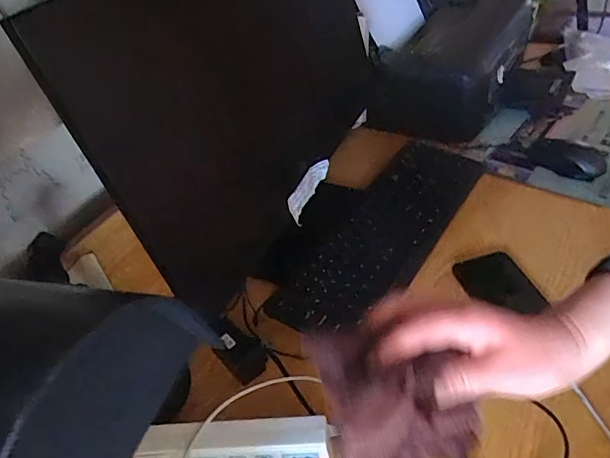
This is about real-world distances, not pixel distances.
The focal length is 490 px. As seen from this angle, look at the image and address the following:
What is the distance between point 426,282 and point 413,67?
0.450 metres

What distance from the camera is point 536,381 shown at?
29.6 cm

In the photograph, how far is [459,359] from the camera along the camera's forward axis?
292 mm

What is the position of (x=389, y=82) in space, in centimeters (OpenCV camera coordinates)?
(15.3, -26.7, 89.3)

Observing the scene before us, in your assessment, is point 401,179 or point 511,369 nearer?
point 511,369

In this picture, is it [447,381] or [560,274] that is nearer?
[447,381]

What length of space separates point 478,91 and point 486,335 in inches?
26.57

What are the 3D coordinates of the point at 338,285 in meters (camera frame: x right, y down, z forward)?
(0.043, 0.073, 0.623)

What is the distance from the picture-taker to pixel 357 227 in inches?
27.26

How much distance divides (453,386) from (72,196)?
1.606 ft

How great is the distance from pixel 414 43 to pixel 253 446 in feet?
2.569

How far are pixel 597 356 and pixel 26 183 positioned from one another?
1.836 ft

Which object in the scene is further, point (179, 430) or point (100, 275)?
point (100, 275)

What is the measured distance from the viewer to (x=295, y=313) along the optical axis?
595mm

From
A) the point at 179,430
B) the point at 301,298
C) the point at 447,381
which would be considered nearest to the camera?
the point at 447,381

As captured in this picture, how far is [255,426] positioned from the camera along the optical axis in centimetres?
44.8

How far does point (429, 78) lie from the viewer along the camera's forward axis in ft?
2.932

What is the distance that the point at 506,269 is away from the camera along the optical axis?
639 mm

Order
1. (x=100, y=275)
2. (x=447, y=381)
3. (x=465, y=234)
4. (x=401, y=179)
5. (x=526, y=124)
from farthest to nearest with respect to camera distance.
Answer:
(x=526, y=124) > (x=401, y=179) > (x=465, y=234) > (x=100, y=275) > (x=447, y=381)

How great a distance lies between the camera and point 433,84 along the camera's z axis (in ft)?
2.921

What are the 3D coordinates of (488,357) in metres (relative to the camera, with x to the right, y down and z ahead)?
(0.110, 0.077, 0.295)

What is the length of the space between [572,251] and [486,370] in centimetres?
43.4

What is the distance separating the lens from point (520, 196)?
0.736m
